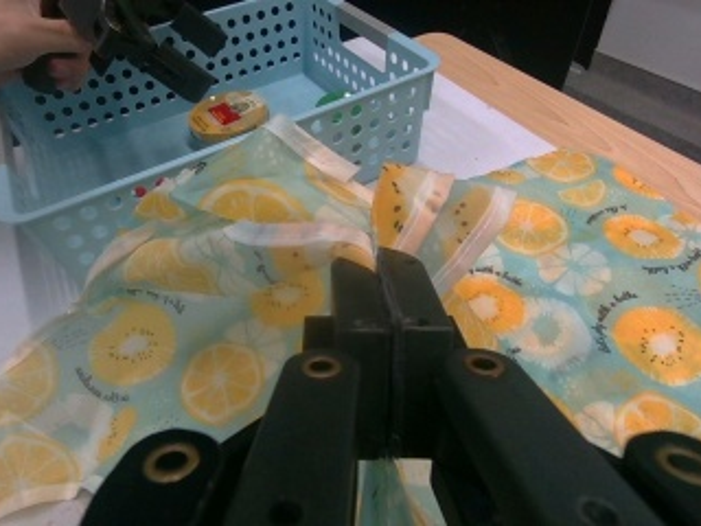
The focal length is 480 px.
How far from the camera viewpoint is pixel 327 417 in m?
0.061

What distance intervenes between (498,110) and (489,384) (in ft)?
1.478

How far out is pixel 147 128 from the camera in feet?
1.448

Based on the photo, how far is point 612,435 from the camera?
0.235m

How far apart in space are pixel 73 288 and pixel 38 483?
13.3 cm

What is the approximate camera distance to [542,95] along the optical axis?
0.485m

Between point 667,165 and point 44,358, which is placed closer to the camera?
point 44,358

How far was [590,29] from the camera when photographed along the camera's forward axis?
1684 millimetres

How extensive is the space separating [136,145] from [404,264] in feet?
1.281

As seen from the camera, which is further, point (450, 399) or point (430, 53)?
point (430, 53)

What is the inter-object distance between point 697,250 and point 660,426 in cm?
12.3

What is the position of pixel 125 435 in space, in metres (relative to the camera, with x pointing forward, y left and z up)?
(0.247, 0.120, -0.092)

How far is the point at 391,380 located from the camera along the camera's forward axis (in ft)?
0.269

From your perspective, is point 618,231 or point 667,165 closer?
point 618,231

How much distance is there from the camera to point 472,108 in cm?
44.2

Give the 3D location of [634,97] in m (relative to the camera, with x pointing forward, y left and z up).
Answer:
(1.623, -0.947, 0.554)

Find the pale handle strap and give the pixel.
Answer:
[312, 150]

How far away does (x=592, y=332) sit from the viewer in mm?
273
